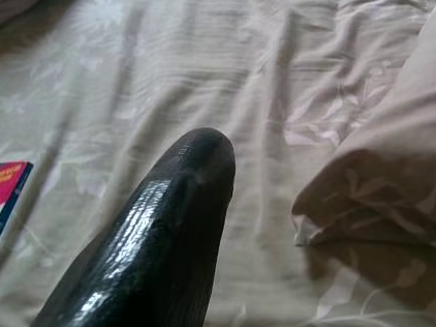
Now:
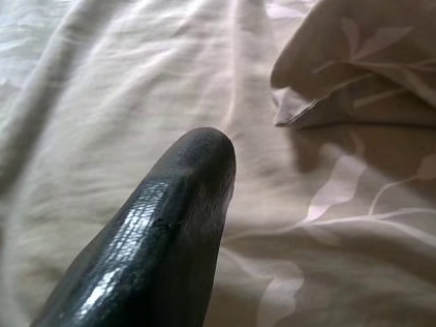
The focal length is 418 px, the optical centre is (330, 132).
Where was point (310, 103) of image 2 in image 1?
[320, 229]
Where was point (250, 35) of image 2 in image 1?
[274, 161]
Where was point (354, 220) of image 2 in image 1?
[351, 318]
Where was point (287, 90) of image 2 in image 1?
[304, 217]
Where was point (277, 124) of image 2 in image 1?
[296, 245]
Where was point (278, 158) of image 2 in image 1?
[295, 267]
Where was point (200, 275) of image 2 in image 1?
on the gripper
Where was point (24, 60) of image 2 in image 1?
[97, 172]
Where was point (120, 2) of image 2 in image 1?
[171, 123]
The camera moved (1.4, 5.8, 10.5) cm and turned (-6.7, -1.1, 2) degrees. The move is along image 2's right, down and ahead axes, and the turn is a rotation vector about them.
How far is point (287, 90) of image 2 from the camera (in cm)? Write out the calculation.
In image 1: (304, 217)
Lens distortion: small
With the camera's turn undone = (304, 217) rotated by (6.7, 1.1, -2) degrees = (315, 168)
Disparity in y = 168 - 90 = 78 px
Pixels from centre = 168 - 132 = 36 px
Depth = (focal length * move down - pixels from centre * move ahead) / disparity = (418 * 5.8 - 36 * 10.5) / 78 = (2424.4 - 378) / 78 = 2046.4 / 78 = 26.2 cm
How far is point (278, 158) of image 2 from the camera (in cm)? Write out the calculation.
In image 1: (295, 267)
Lens distortion: small
With the camera's turn undone = (295, 267) rotated by (6.7, 1.1, -2) degrees = (308, 216)
Disparity in y = 216 - 158 = 58 px
Pixels from centre = 216 - 132 = 84 px
Depth = (focal length * move down - pixels from centre * move ahead) / disparity = (418 * 5.8 - 84 * 10.5) / 58 = (2424.4 - 882) / 58 = 1542.4 / 58 = 26.6 cm
